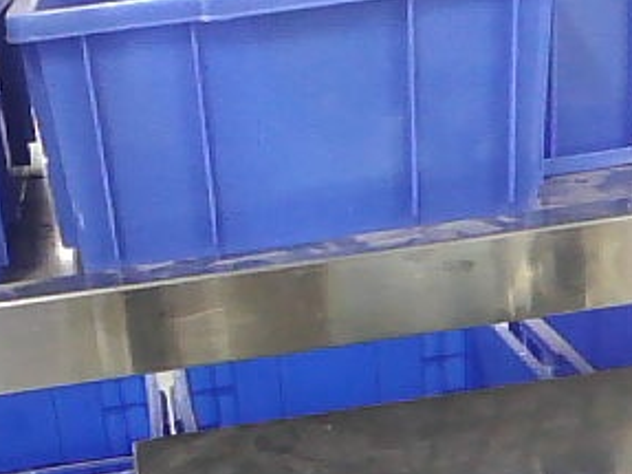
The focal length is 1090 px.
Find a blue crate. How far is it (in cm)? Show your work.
Pixel: (214, 120)
Edge pixels: (40, 121), (547, 62)
Size in the image = sqrt((547 - 40)^2 + (121 - 62)^2) = 510 px
True size ≈ 31.7 cm
Distance from the camera = focal length * true size / size in the image = 1090 * 31.7 / 510 = 67.8 cm
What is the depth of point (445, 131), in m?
0.694
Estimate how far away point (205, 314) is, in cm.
65.7
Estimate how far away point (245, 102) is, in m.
0.674
